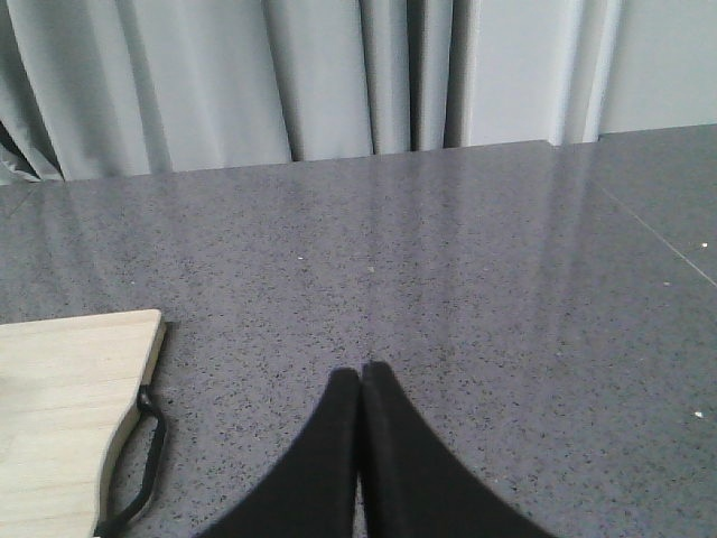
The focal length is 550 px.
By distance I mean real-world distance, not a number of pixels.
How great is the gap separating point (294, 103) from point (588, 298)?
17.57 inches

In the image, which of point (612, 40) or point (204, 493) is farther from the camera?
point (612, 40)

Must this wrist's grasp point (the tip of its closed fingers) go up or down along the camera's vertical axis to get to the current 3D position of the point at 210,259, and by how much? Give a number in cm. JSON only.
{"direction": "up", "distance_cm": 3.0}

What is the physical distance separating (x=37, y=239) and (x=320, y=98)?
0.37 m

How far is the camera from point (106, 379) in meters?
0.38

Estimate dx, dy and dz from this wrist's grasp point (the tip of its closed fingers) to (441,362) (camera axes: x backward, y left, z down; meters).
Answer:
(-0.287, -0.058, 0.046)

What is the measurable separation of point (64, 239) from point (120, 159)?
18.5 cm

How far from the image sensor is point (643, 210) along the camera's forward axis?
586mm

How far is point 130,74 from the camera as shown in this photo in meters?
0.68

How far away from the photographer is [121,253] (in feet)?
1.81

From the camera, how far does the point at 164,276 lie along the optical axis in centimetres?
51.6

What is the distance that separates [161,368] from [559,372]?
0.29m

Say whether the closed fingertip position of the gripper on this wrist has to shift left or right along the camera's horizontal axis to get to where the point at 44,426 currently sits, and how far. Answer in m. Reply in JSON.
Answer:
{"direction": "left", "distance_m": 0.199}

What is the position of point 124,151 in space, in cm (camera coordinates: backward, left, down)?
(-72.6, 31.3, -13.9)

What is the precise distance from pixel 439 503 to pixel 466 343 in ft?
1.19

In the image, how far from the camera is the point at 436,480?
7.3 cm

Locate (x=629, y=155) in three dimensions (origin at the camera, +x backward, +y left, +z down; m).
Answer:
(-0.706, -0.340, -0.130)

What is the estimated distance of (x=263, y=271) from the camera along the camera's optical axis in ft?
1.69

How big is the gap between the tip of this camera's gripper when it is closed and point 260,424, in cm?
26.6

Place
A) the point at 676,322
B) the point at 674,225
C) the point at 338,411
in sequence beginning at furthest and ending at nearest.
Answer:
the point at 674,225, the point at 676,322, the point at 338,411

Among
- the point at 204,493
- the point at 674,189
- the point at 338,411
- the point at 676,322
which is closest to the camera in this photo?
the point at 338,411

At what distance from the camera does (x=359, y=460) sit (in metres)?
0.09

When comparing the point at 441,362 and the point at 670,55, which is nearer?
the point at 441,362

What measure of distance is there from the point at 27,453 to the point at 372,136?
54.6 centimetres

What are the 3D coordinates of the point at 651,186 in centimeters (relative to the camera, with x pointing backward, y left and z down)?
(-63.0, -32.9, -8.1)

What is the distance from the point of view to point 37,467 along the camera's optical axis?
318 mm

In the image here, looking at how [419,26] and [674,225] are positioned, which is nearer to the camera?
[674,225]
